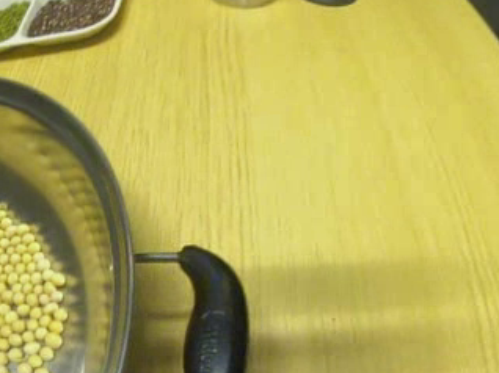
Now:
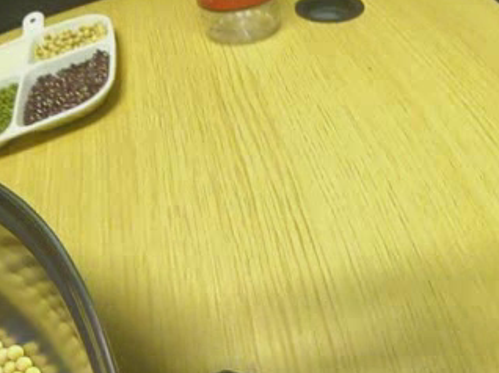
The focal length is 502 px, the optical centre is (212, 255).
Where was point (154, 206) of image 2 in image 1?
[121, 127]
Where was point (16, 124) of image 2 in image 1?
[19, 35]
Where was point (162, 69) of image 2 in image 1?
[160, 14]
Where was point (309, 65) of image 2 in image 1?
[291, 36]
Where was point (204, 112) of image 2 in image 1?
[187, 58]
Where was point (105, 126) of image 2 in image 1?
[97, 51]
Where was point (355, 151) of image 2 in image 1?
[306, 115]
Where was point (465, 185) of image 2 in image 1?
[393, 162]
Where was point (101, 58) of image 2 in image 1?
out of view
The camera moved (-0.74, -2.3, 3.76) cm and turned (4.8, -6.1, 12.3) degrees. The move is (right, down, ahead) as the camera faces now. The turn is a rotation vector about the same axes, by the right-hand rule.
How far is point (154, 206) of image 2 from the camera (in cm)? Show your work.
In image 1: (121, 127)
Lens distortion: too large to triangulate
Depth by eye ≈ 27.2 cm
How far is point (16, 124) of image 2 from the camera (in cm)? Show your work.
In image 1: (19, 35)
Lens distortion: too large to triangulate
Depth by eye ≈ 32.3 cm
